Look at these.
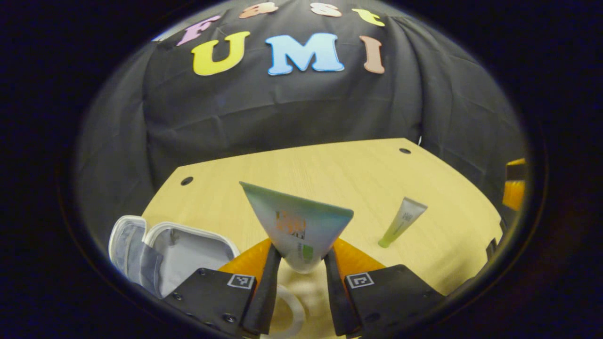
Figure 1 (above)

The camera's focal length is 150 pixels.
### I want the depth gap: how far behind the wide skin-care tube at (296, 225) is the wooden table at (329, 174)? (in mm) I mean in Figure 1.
363 millimeters

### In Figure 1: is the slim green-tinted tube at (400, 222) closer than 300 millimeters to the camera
yep

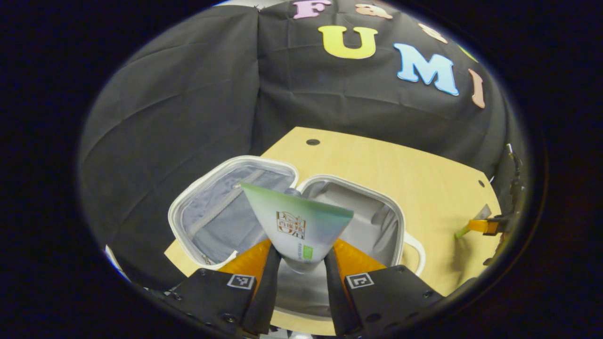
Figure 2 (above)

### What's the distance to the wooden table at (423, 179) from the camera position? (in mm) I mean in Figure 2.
421 millimeters

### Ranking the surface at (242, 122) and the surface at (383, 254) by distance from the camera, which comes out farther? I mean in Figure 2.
the surface at (242, 122)

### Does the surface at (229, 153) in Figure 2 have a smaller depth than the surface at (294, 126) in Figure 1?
nope

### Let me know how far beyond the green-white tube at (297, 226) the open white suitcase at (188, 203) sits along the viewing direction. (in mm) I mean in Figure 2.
231 millimeters

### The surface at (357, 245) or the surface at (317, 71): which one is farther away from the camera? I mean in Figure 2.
the surface at (317, 71)

